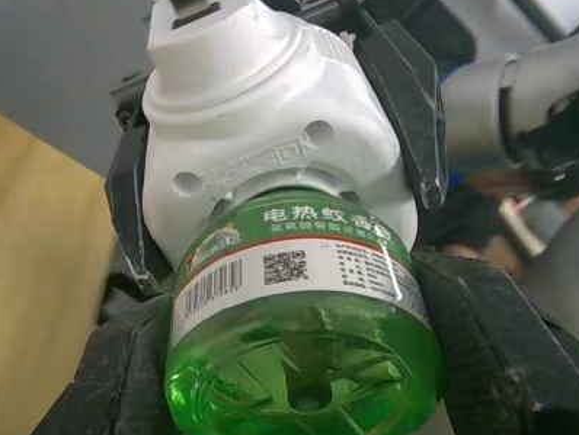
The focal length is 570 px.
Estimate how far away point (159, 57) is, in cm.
10.6
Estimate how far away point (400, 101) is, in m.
0.122
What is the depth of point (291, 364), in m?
0.081
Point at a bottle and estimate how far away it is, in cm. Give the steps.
Location: (300, 335)
Edges: (170, 329), (431, 329)
Size in the image = 431 - 170 = 261 px
Actual size ≈ 3.7 cm
Depth = focal length * actual size / size in the image = 570 * 3.7 / 261 = 8.1 cm
